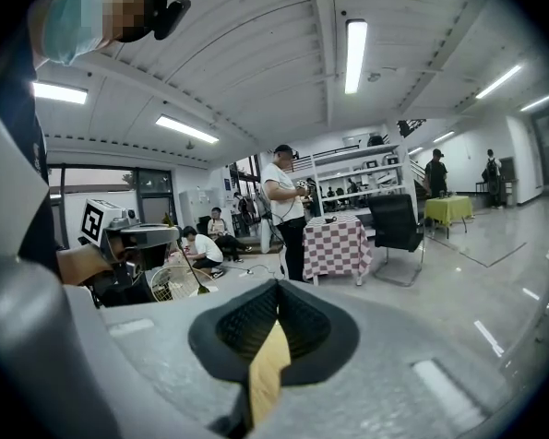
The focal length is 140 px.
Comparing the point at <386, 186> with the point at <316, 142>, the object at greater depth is the point at <316, 142>.
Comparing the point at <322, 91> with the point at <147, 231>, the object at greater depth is the point at <322, 91>.
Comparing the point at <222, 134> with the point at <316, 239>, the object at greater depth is the point at <222, 134>.
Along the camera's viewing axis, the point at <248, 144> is 332 cm out.
